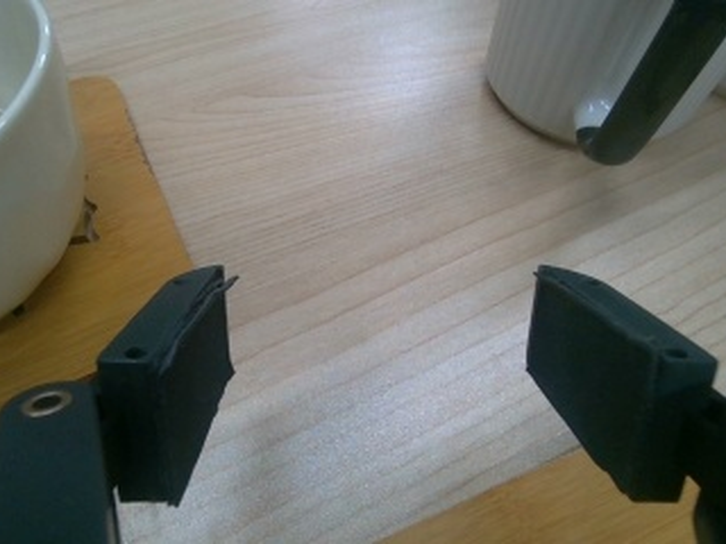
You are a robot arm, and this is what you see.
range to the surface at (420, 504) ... 0.124 meters
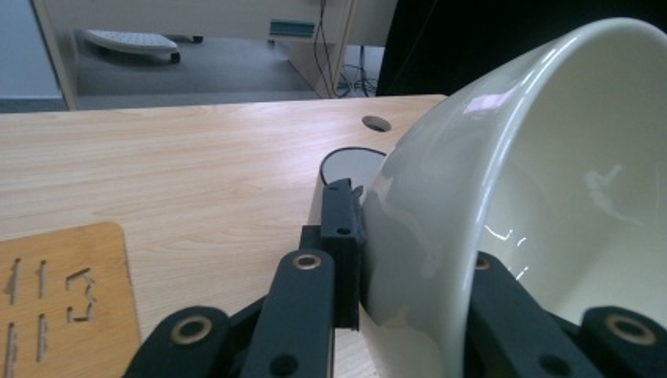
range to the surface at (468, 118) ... 0.071 meters
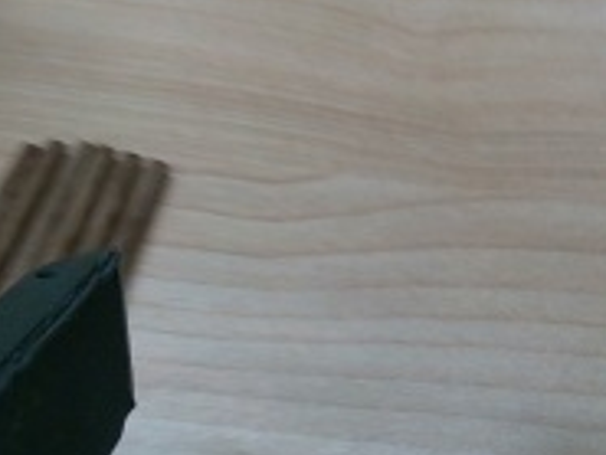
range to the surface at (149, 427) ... 0.128 meters
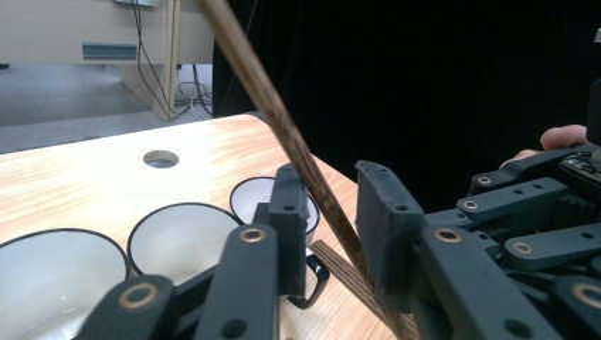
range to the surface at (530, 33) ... 0.850 meters
